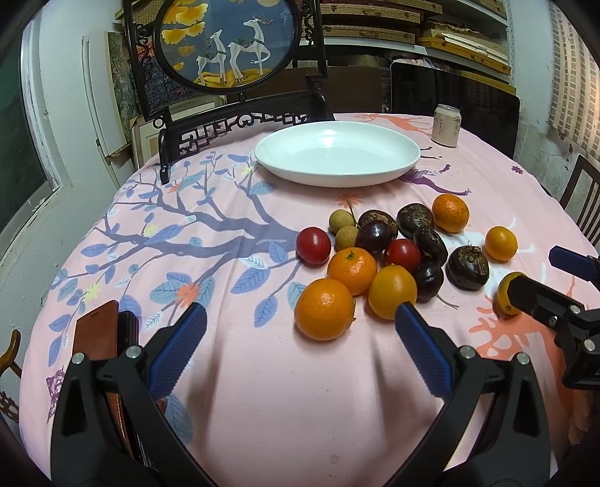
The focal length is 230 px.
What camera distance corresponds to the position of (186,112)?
3.286 feet

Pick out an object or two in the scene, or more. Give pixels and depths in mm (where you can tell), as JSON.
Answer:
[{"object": "empty white oval plate", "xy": [338, 154], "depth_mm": 360}, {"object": "brown phone case", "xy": [99, 332]}]

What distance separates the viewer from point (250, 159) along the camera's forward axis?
1.237ft

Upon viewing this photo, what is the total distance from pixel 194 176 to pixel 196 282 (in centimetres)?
23.5

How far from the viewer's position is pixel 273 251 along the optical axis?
21.2 centimetres

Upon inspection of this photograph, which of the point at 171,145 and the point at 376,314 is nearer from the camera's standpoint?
the point at 376,314

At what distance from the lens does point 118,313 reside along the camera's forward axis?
0.501 feet

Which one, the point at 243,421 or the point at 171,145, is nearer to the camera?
the point at 243,421

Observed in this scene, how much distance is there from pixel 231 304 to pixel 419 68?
128.3 centimetres

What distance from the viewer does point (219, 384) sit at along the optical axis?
0.12 metres

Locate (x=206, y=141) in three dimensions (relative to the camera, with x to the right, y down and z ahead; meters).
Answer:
(-0.197, -0.203, 0.430)

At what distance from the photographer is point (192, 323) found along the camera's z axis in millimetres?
93

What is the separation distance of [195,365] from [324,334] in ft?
0.31

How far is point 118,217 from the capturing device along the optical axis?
0.29 meters

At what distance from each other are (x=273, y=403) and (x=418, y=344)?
95mm

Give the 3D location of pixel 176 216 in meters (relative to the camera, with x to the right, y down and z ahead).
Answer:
(-0.163, -0.028, 0.273)

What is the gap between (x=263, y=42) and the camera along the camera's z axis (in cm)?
34.3

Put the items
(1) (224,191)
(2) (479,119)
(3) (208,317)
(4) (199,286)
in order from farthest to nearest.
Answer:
(2) (479,119) > (1) (224,191) > (4) (199,286) > (3) (208,317)
